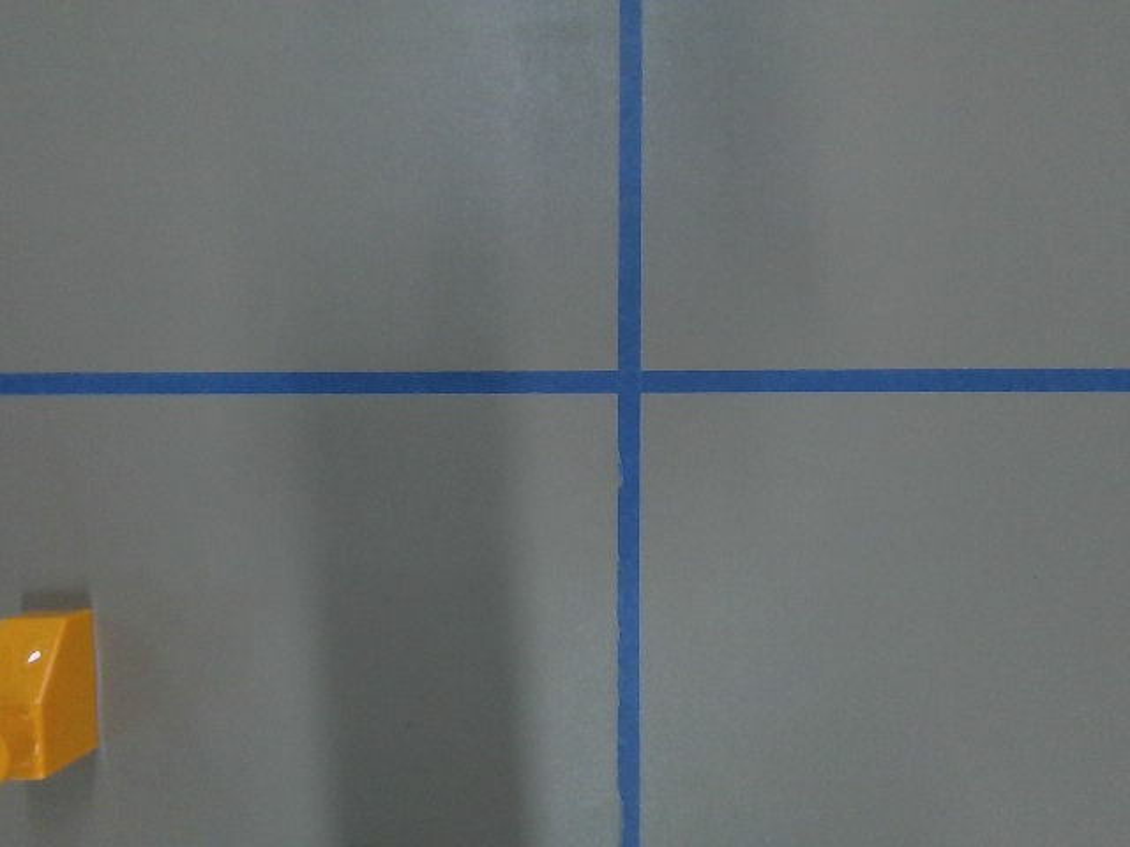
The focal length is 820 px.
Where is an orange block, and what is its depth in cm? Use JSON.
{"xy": [48, 669], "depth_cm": 34.2}
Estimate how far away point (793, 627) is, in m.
0.36
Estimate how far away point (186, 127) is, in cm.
36.9
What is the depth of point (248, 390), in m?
0.37
